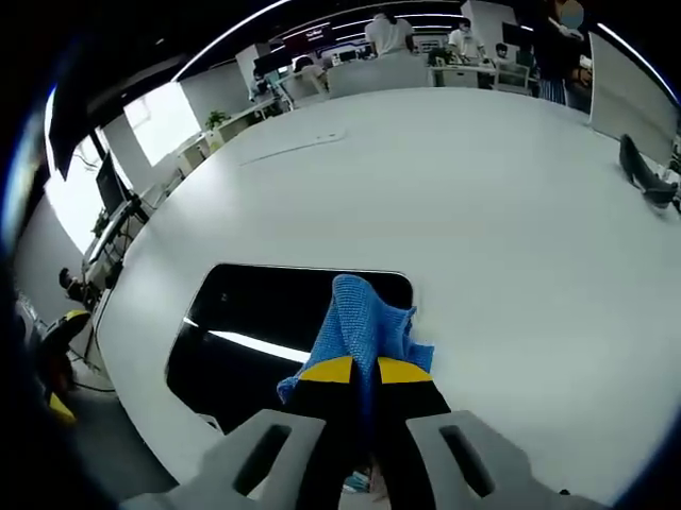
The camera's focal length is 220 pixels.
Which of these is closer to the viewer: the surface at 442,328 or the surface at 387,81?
The surface at 442,328.
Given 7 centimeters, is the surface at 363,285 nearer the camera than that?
No.
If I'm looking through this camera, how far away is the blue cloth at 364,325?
11.6 centimeters.
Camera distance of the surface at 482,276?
15.2 centimeters.
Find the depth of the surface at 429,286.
16.0 centimeters.
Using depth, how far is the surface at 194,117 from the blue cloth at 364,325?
572.8 centimeters.
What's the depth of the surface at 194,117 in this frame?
331.1 centimeters.
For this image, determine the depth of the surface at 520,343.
11.1 centimeters.
